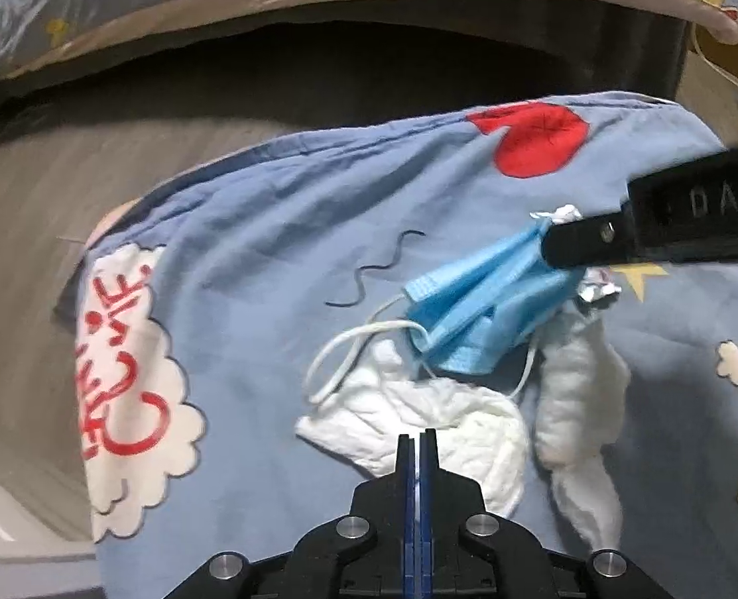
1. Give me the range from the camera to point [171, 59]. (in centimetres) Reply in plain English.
From the lens, point [171, 59] is about 76.4 centimetres away.
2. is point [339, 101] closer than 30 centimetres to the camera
No
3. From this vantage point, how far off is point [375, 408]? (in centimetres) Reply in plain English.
Point [375, 408] has a depth from the camera of 16.0 centimetres.
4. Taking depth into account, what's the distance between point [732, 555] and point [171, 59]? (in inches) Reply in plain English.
Going straight from point [732, 555] to point [171, 59] covers 45.9 inches.
